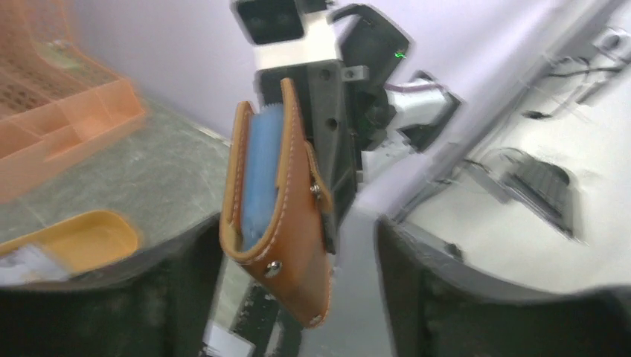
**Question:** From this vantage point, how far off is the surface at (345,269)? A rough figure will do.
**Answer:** 72 centimetres

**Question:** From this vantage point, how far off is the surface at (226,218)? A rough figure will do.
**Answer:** 11 centimetres

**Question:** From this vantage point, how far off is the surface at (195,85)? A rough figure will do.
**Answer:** 83 centimetres

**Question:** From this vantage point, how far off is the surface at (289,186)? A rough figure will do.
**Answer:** 11 centimetres

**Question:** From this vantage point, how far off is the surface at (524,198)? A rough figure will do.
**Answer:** 58 centimetres

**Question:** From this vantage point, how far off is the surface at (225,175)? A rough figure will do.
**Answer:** 75 centimetres

